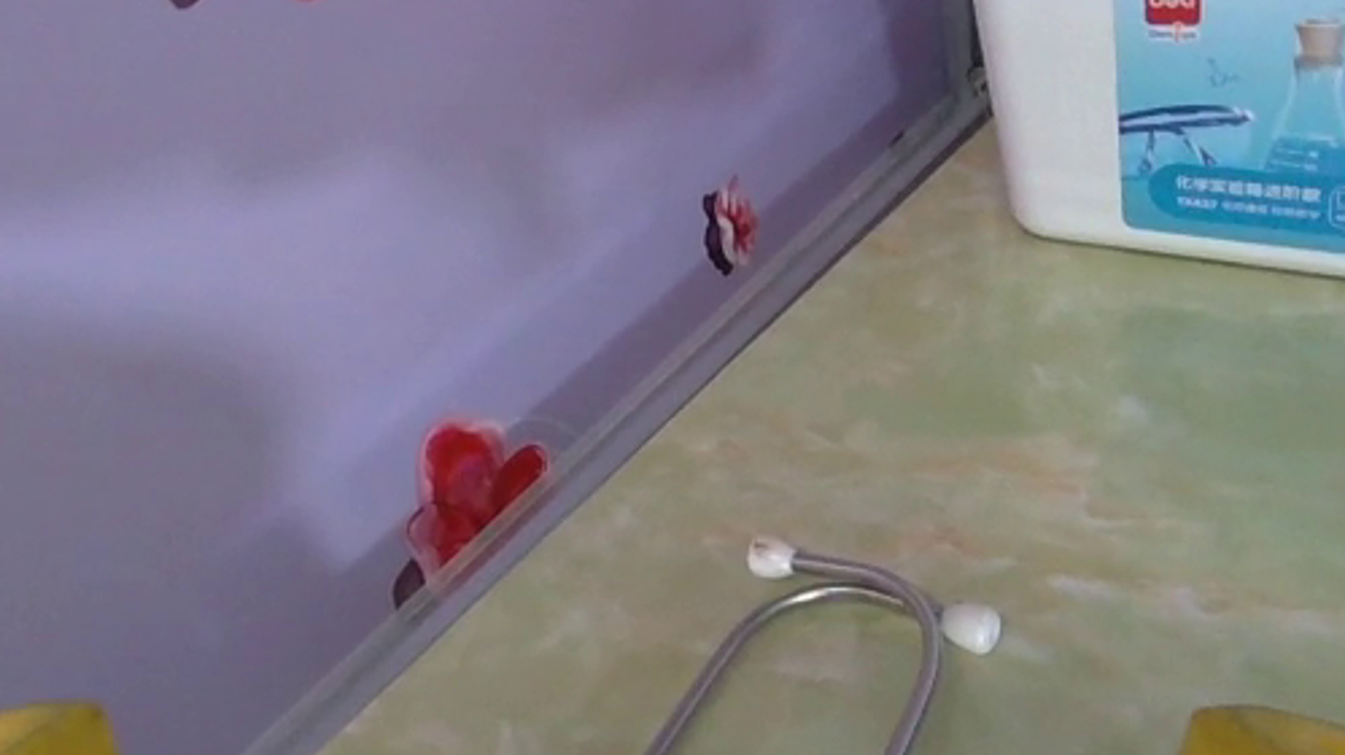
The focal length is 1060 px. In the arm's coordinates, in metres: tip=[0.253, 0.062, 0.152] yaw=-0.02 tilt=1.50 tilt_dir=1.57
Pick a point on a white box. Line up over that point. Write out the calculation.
White box: pixel (1225, 14)
Spot straight below the gripper: below the picture
Gap right in the picture ≈ 0.156 m
Gap up in the picture ≈ 0.242 m
Picture right, in the arm's axes = (cos(yaw), sin(yaw)) = (cos(-0.02), sin(-0.02)) = (1.000, -0.020)
Picture up, in the arm's axes = (-sin(yaw), cos(yaw)) = (0.020, 1.000)
Move = gap right × picture right + gap up × picture up = 0.156 × (1.000, -0.020) + 0.242 × (0.020, 1.000) = (0.161, 0.239) m
Goal = tip + move = (0.253, 0.062) + (0.161, 0.239) = (0.414, 0.301) m
Distance to move = √(0.161² + 0.239²) = 0.288 m
Lined up before the move (within 0.02 m)? 0.288 ≥ 0.02, so no
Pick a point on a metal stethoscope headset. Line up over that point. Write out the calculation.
Metal stethoscope headset: pixel (928, 664)
Spot straight below the gripper: below the picture
Gap right in the picture ≈ 0.038 m
Gap up in the picture ≈ 0.107 m
Picture right, in the arm's axes = (cos(yaw), sin(yaw)) = (cos(-0.02), sin(-0.02)) = (1.000, -0.020)
Picture up, in the arm's axes = (-sin(yaw), cos(yaw)) = (0.020, 1.000)
Move = gap right × picture right + gap up × picture up = 0.038 × (1.000, -0.020) + 0.107 × (0.020, 1.000) = (0.040, 0.106) m
Goal = tip + move = (0.253, 0.062) + (0.040, 0.106) = (0.293, 0.168) m
Distance to move = √(0.040² + 0.106²) = 0.113 m
Lined up before the move (within 0.02 m)? 0.113 ≥ 0.02, so no
